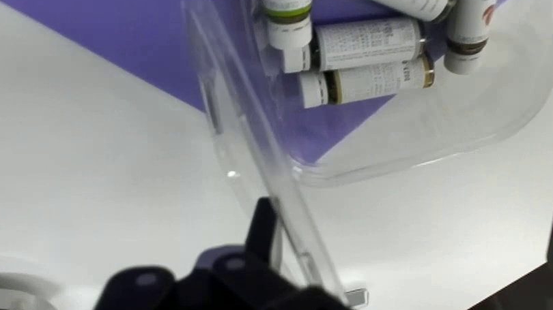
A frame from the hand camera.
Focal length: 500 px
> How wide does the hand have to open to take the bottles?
Probably around 0.022 meters.
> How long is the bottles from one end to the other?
It measures roughly 0.077 meters.
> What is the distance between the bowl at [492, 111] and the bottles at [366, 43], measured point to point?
My estimate is 0.148 meters.
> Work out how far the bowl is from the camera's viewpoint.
Maybe 0.364 meters.
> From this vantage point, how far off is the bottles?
0.259 meters, roughly.
